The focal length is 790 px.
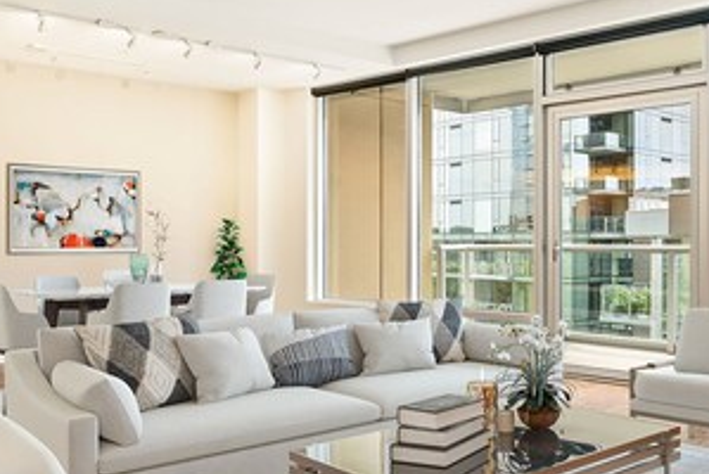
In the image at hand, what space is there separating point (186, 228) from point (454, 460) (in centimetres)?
641

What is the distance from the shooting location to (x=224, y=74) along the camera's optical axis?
7.90 metres

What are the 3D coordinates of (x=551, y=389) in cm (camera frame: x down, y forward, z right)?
(58, 307, 73)

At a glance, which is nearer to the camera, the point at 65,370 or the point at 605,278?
the point at 65,370

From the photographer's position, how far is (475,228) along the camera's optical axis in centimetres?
745

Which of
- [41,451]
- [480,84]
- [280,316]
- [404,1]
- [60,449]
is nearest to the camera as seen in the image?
[41,451]

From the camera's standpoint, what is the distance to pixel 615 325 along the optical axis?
21.5 feet

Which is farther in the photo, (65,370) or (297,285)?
(297,285)

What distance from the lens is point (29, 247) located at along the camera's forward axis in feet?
23.8

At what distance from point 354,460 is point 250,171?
6.45 meters

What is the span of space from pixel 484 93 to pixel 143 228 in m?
3.65

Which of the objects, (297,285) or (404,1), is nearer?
(404,1)

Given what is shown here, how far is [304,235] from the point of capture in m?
8.61

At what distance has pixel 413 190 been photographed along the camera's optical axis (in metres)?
7.81

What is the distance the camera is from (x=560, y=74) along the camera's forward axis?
6.75 meters

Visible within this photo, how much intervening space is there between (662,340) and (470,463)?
4.27m

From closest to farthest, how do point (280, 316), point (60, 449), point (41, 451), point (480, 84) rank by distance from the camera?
point (41, 451)
point (60, 449)
point (280, 316)
point (480, 84)

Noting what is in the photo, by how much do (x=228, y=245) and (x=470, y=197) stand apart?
8.98 ft

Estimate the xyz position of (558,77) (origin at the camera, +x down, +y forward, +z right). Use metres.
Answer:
(-1.30, 6.76, 1.64)

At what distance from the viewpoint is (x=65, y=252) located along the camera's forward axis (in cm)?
753

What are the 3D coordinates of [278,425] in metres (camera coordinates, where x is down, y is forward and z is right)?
(0.81, 3.37, -0.33)

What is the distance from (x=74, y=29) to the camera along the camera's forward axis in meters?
6.02

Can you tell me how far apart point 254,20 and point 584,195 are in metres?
3.01
